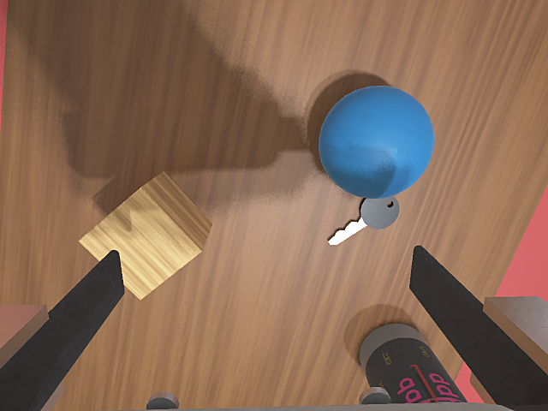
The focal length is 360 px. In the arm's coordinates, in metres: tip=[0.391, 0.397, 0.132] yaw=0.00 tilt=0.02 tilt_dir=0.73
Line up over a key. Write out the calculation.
Key: at (370, 217)
Going straight down, the gripper lands at: (264, 207)
Error right in the picture ≈ 0.063 m
Error up in the picture ≈ -0.006 m
Picture right, in the arm's axes = (cos(yaw), sin(yaw)) = (cos(0.00), sin(0.00)) = (1.000, 0.000)
Picture up, in the arm's axes = (-sin(yaw), cos(yaw)) = (0.000, 1.000)
Move = error right × picture right + error up × picture up = 0.063 × (1.000, 0.000) + (-0.006) × (0.000, 1.000) = (0.063, -0.006) m
New position = tip + move = (0.391, 0.397) + (0.063, -0.006) = (0.454, 0.391) m
Length of the move = √(0.063² + (-0.006)²) = 0.063 m
Lined up before moving (within 0.02 m)? 0.063 ≥ 0.02, so no
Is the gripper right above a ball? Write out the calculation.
Ball: at (376, 142)
Going straight down, the gripper lands at: (264, 207)
Error right in the picture ≈ 0.047 m
Error up in the picture ≈ 0.044 m
Picture right, in the arm's axes = (cos(yaw), sin(yaw)) = (cos(0.00), sin(0.00)) = (1.000, 0.000)
Picture up, in the arm's axes = (-sin(yaw), cos(yaw)) = (0.000, 1.000)
Move = error right × picture right + error up × picture up = 0.047 × (1.000, 0.000) + 0.044 × (0.000, 1.000) = (0.047, 0.044) m
New position = tip + move = (0.391, 0.397) + (0.047, 0.044) = (0.438, 0.441) m
Length of the move = √(0.047² + 0.044²) = 0.064 m
Lined up (within 0.02 m)? 0.064 ≥ 0.02, so no
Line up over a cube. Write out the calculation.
Cube: at (151, 235)
Going straight down, the gripper lands at: (264, 207)
Error right in the picture ≈ -0.055 m
Error up in the picture ≈ 0.000 m
Picture right, in the arm's axes = (cos(yaw), sin(yaw)) = (cos(0.00), sin(0.00)) = (1.000, 0.000)
Picture up, in the arm's axes = (-sin(yaw), cos(yaw)) = (0.000, 1.000)
Move = error right × picture right + error up × picture up = -0.055 × (1.000, 0.000) + 0.000 × (0.000, 1.000) = (-0.055, 0.000) m
New position = tip + move = (0.391, 0.397) + (-0.055, 0.000) = (0.336, 0.397) m
Length of the move = √((-0.055)² + 0.000²) = 0.055 m
Lined up before moving (within 0.02 m)? 0.055 ≥ 0.02, so no
